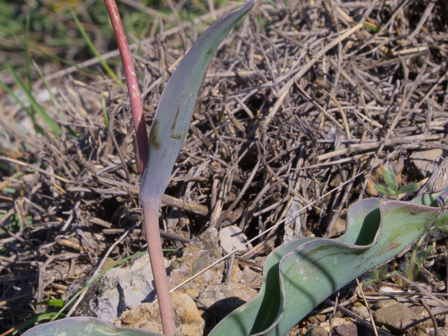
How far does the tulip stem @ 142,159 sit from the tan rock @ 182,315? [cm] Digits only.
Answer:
6.6
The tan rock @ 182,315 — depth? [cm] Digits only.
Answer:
29.6
